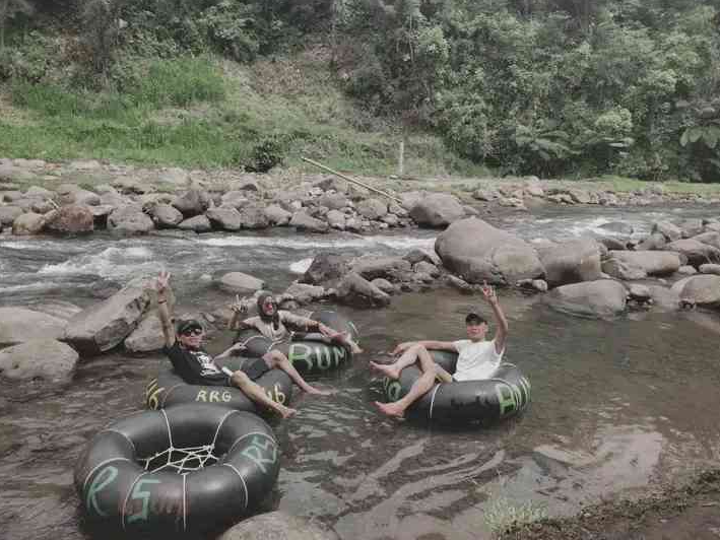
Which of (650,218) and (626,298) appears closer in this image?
(626,298)

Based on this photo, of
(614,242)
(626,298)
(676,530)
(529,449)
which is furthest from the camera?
(614,242)

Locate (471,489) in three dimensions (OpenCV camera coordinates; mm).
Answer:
(880, 1732, 4759)

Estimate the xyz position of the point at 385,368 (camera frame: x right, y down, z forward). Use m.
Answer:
(0.26, 1.01, 6.16)

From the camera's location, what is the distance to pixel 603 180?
1075 inches

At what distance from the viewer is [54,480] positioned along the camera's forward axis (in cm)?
470

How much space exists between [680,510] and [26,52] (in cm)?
2928

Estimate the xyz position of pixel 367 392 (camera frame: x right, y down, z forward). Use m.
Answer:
(0.08, 1.35, 6.68)

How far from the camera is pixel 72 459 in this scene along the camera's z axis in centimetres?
504

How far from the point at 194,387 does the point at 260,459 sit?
4.64ft

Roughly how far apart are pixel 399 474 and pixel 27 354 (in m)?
4.28

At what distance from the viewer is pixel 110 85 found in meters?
26.3

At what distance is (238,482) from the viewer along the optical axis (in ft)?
13.3

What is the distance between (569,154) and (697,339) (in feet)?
71.0

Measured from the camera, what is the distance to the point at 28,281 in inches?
401

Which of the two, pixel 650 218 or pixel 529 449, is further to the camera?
pixel 650 218

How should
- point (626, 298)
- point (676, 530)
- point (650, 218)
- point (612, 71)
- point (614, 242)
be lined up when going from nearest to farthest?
1. point (676, 530)
2. point (626, 298)
3. point (614, 242)
4. point (650, 218)
5. point (612, 71)

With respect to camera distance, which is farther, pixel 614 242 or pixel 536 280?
pixel 614 242

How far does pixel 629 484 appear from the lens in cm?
485

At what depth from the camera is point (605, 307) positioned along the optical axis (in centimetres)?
986

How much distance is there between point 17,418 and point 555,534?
4.80 meters

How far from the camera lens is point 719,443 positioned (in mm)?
5585

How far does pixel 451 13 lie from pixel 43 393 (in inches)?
1124
